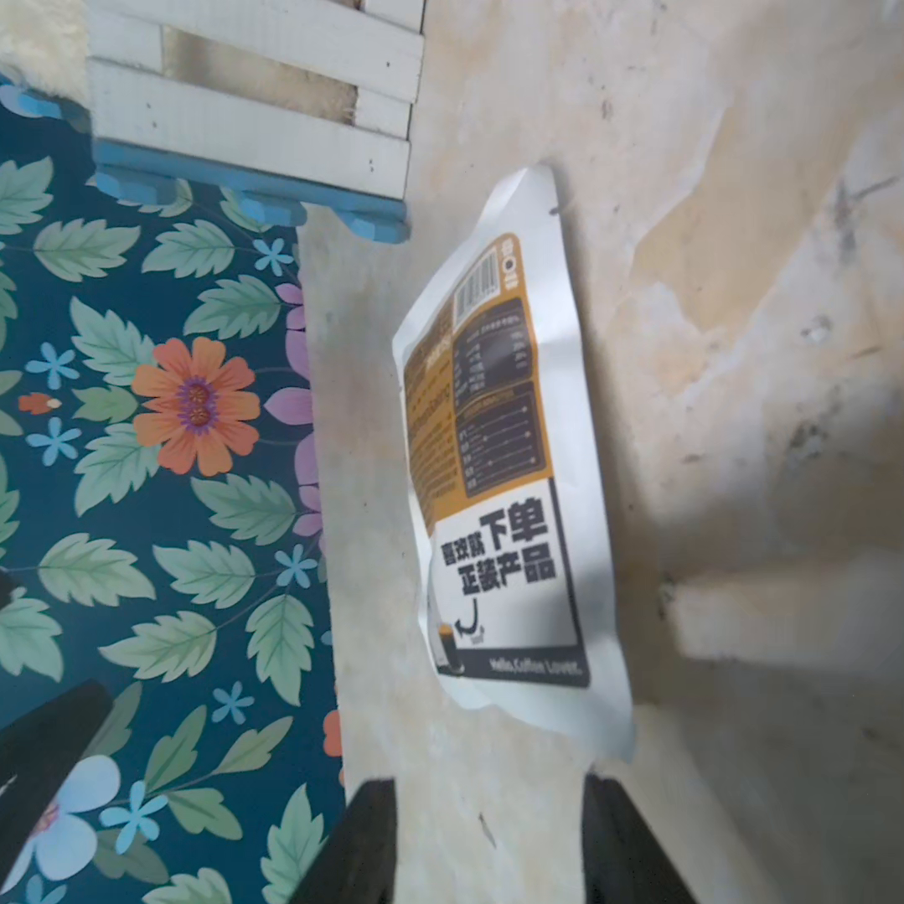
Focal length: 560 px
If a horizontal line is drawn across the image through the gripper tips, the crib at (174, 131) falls above it.
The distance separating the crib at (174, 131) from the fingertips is 20.4 centimeters.
